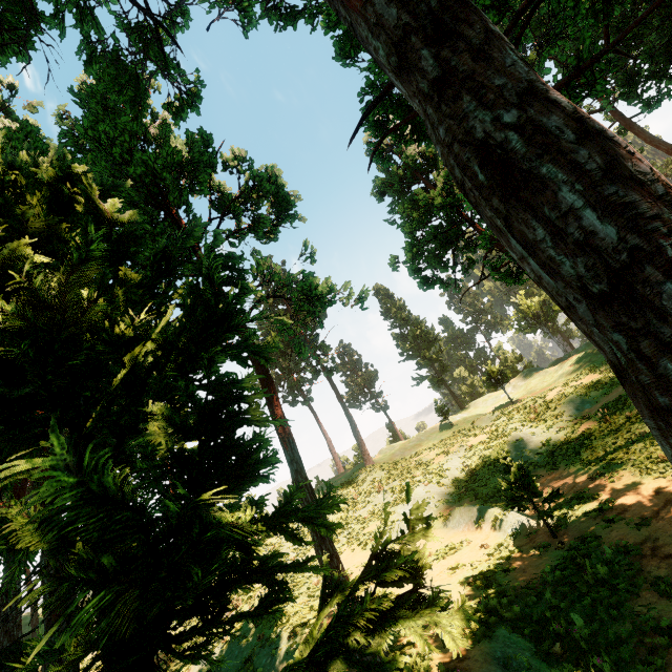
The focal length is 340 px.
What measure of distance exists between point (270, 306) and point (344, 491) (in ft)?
81.3

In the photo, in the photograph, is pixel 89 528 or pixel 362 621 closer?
pixel 89 528

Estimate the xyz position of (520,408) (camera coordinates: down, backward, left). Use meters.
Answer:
(6.47, -29.80, -16.34)

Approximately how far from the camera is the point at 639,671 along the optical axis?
6.40 meters

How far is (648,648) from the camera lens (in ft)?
22.3

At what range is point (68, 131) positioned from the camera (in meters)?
11.6

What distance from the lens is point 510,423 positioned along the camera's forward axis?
25.9 m

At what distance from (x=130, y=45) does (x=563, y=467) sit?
26.2 m

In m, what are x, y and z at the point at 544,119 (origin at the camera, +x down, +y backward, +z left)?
(-1.26, -1.96, -1.21)

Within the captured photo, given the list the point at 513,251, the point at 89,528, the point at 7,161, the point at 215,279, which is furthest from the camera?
the point at 7,161

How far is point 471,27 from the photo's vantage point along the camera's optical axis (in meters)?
2.20

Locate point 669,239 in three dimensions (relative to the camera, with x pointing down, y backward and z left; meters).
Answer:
(-0.48, -1.68, -1.67)

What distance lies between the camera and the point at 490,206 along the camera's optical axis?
221 centimetres

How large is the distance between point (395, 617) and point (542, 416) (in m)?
26.7

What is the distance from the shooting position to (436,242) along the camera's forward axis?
19453 millimetres

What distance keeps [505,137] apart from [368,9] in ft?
4.99

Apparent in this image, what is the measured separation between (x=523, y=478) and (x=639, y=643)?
601 cm

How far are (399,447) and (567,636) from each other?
33.8 m

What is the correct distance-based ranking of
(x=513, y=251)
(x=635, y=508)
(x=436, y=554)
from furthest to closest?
(x=436, y=554) > (x=635, y=508) > (x=513, y=251)

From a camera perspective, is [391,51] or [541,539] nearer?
[391,51]

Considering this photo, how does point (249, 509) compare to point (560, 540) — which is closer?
point (249, 509)

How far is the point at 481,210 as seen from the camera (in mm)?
2328

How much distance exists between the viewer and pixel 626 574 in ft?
29.1
